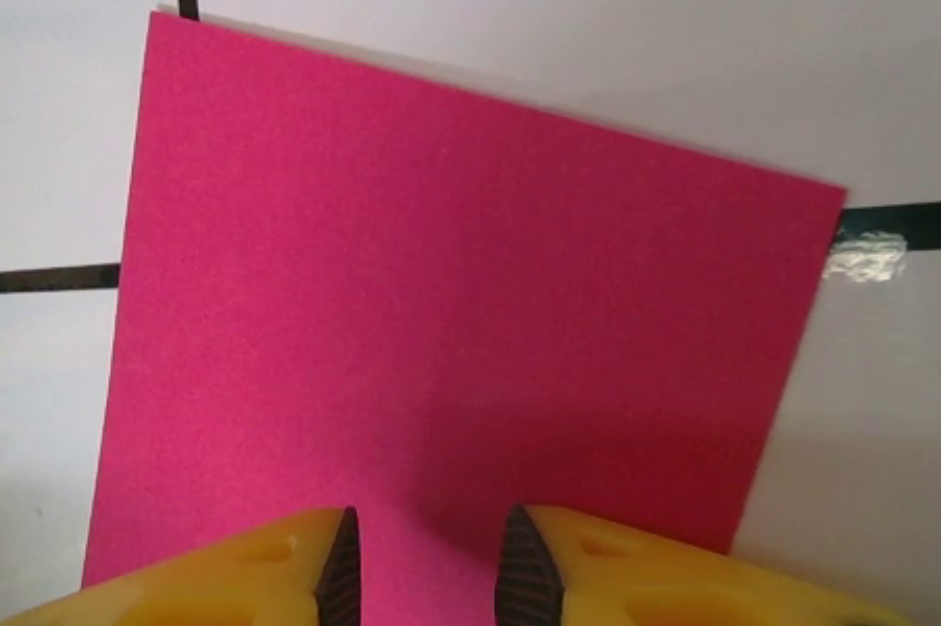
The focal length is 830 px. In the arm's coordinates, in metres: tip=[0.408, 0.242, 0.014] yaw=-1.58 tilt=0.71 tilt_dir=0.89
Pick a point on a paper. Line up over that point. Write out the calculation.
Paper: at (445, 297)
Where the gripper would land: (464, 532)
Offset right in the image ≈ -0.001 m
Offset up in the image ≈ 0.028 m
Image right, in the arm's axes = (cos(yaw), sin(yaw)) = (cos(-1.58), sin(-1.58)) = (-0.009, -1.000)
Image up, in the arm's axes = (-sin(yaw), cos(yaw)) = (1.000, -0.009)
Move = offset right * image right + offset up * image up = -0.001 * (-0.009, -1.000) + 0.028 * (1.000, -0.009) = (0.028, 0.001) m
Goal = tip + move = (0.408, 0.242) + (0.028, 0.001) = (0.436, 0.243) m
Length of the move = sqrt(0.028^2 + 0.001^2) = 0.028 m
Lined up already (within 0.02 m)? 0.028 >= 0.02, so no
